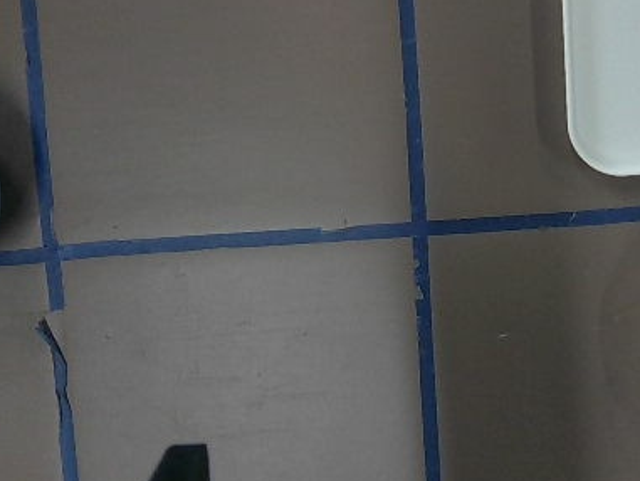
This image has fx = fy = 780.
Prompt: I'd like to know the distance between pixel x=588, y=453 and pixel x=26, y=458.
[a] 9.2 centimeters
[b] 37.1 centimeters
[c] 14.6 centimeters
[d] 23.3 centimeters
Response: [b] 37.1 centimeters

Prompt: What distance separates pixel x=91, y=278 from pixel x=410, y=261?
[a] 4.9 centimeters
[b] 20.8 centimeters
[c] 10.1 centimeters
Response: [b] 20.8 centimeters

Prompt: At what distance from the camera does pixel x=10, y=2 appear?
[a] 29.0 centimeters
[b] 50.5 centimeters
[c] 87.9 centimeters
[d] 16.6 centimeters
Response: [b] 50.5 centimeters

Prompt: Less than 80 centimeters from the camera: is that where pixel x=91, y=278 is?
[a] No
[b] Yes
Response: [b] Yes

Prompt: Please determine how far apart pixel x=588, y=204 and pixel x=10, y=2 are.
[a] 142.1 centimeters
[b] 74.7 centimeters
[c] 39.3 centimeters
Response: [c] 39.3 centimeters

